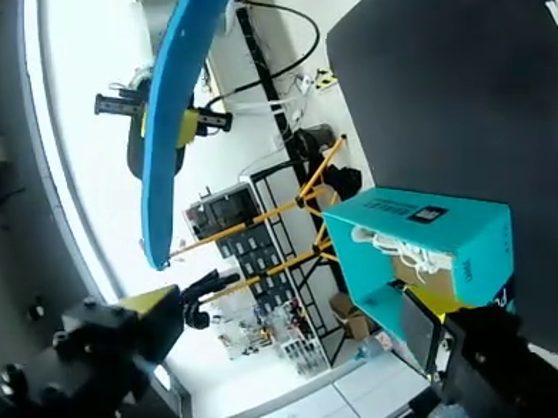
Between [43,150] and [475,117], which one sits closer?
[475,117]

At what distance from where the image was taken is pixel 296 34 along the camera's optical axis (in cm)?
221.8

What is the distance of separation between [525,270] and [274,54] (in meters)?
3.003

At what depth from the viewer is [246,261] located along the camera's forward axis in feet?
9.357

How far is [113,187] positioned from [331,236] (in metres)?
2.880

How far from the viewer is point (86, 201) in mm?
2802

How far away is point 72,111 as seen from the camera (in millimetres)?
2598

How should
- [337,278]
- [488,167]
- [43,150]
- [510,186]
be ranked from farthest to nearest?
[337,278] > [43,150] > [488,167] > [510,186]

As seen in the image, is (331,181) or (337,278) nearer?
(331,181)

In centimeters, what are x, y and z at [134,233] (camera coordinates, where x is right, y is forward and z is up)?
(-156.2, 299.8, -28.4)

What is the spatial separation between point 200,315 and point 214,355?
1.372m

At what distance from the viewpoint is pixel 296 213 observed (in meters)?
3.315

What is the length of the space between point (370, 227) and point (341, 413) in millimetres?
2835

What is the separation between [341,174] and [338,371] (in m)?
2.207

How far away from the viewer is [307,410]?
2658 millimetres

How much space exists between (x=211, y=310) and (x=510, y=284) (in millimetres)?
3305

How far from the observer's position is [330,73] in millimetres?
2062

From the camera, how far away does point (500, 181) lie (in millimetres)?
370

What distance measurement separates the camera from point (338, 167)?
2.599m

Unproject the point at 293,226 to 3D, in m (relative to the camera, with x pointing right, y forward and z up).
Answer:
(0.158, 3.327, -0.189)

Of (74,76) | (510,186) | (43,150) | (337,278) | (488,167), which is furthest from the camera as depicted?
(337,278)

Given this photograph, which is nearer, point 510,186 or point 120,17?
point 510,186

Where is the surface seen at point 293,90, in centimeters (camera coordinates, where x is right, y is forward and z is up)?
(13.8, 280.8, 116.7)
